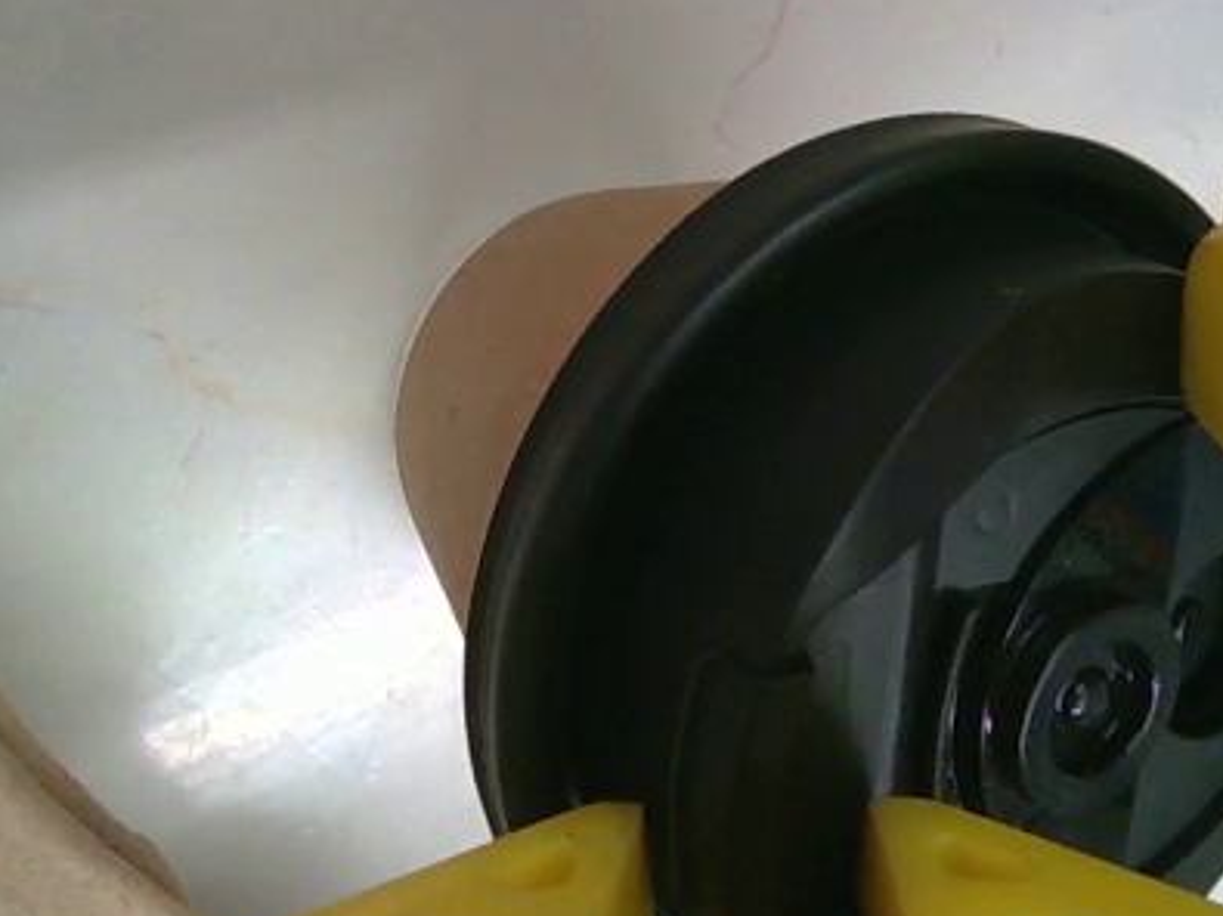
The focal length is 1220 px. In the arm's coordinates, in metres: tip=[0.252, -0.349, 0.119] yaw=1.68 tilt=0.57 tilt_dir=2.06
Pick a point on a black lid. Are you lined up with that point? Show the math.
Black lid: pixel (868, 518)
Where the gripper would land: (755, 862)
Gap right in the picture ≈ 0.004 m
Gap up in the picture ≈ 0.029 m
Picture right, in the arm's axes = (cos(yaw), sin(yaw)) = (cos(1.68), sin(1.68)) = (-0.109, 0.994)
Picture up, in the arm's axes = (-sin(yaw), cos(yaw)) = (-0.994, -0.109)
Move = gap right × picture right + gap up × picture up = 0.004 × (-0.109, 0.994) + 0.029 × (-0.994, -0.109) = (-0.029, 0.001) m
New position = tip + move = (0.252, -0.349) + (-0.029, 0.001) = (0.223, -0.348) m
Distance to move = √((-0.029)² + 0.001²) = 0.029 m
Lined up (within 0.02 m)? 0.029 ≥ 0.02, so no
